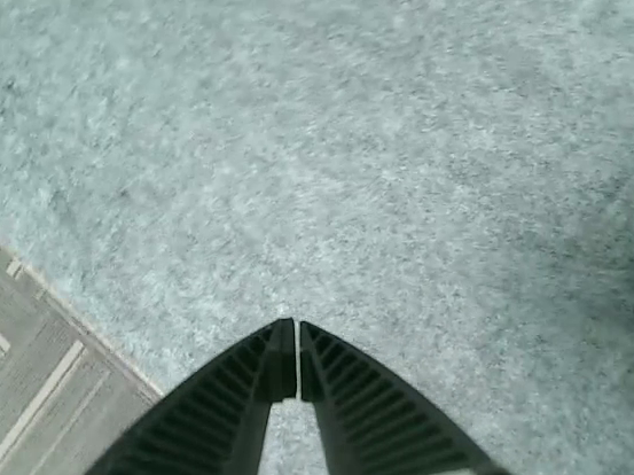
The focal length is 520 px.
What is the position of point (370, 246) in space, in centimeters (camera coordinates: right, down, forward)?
(2.5, 0.4, 24.2)

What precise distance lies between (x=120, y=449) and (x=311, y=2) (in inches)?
8.20

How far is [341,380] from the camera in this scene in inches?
4.25

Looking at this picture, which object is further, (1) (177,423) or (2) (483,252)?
(2) (483,252)

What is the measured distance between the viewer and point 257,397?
10.7cm

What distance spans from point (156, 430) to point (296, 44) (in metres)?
0.193

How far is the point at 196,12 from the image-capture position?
24.2 cm

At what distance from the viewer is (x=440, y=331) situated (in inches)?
9.26

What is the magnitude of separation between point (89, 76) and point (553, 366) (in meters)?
0.251

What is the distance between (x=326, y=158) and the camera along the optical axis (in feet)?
0.801

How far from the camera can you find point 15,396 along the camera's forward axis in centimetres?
58.8

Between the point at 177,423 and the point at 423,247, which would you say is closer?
the point at 177,423

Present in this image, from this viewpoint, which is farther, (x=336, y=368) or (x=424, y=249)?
(x=424, y=249)

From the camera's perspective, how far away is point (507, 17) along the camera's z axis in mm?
230

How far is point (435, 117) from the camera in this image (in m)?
0.238

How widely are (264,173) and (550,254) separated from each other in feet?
0.439

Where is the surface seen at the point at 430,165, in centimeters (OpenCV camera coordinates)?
(5.2, -3.3, 24.0)

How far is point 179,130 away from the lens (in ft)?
0.803

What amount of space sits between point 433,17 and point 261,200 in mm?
112

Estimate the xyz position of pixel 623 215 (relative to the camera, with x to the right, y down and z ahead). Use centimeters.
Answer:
(13.3, -1.0, 22.8)

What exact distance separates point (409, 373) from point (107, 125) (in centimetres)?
18.3
